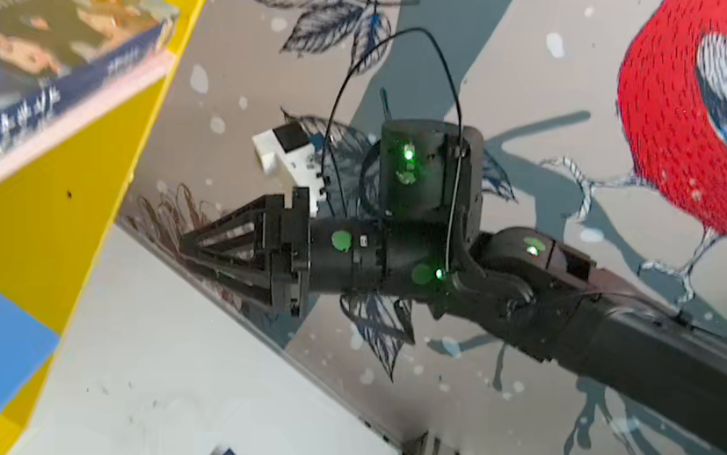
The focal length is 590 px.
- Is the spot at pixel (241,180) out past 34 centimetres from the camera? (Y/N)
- Y
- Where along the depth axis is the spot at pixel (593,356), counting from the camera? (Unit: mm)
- The spot at pixel (593,356) sits about 427 millimetres away.
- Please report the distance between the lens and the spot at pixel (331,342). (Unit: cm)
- Approximately 87.1 centimetres.
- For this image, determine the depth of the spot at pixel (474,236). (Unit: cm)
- 45.4 centimetres, roughly.
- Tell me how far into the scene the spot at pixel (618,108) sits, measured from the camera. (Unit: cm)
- About 66.1 centimetres from the camera.
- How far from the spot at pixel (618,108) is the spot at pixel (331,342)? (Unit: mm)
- They're about 447 millimetres apart.
